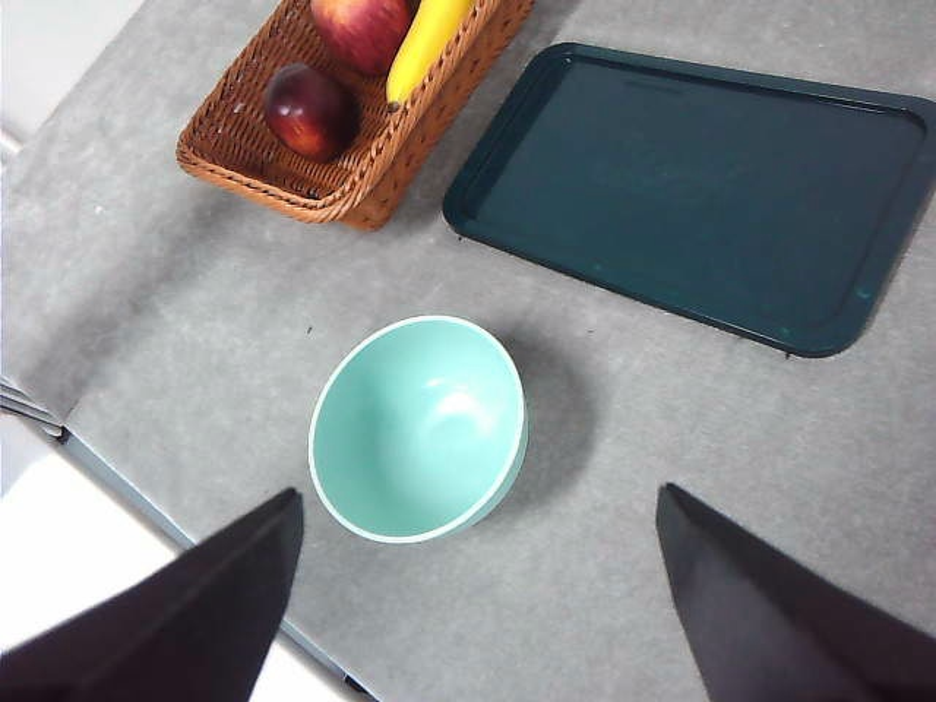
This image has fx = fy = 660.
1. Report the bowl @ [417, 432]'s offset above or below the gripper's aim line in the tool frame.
down by 0.113 meters
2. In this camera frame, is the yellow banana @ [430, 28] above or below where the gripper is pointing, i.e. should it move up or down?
up
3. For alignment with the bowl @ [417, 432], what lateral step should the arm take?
left by 0.037 meters
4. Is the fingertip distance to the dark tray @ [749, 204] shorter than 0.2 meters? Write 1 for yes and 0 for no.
0
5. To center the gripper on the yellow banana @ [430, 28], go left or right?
left
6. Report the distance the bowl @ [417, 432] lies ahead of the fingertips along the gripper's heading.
about 0.238 meters
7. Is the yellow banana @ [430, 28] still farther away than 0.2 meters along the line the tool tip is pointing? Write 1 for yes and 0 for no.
1
